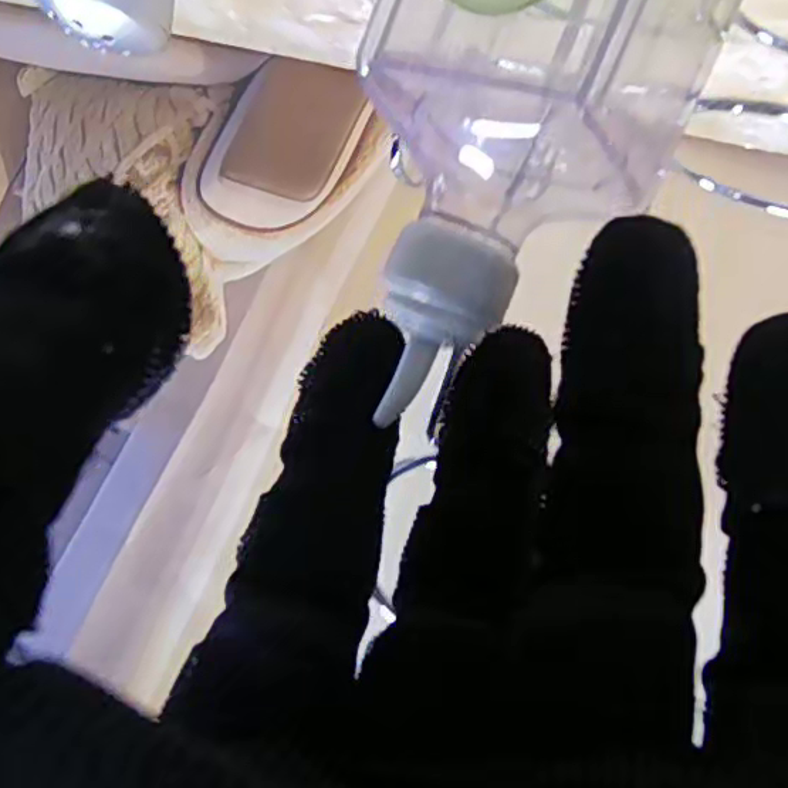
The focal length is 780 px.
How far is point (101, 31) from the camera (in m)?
0.203
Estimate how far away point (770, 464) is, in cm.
10.7
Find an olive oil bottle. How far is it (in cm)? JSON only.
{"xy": [545, 30], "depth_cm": 10.6}
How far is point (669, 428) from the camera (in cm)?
11.1
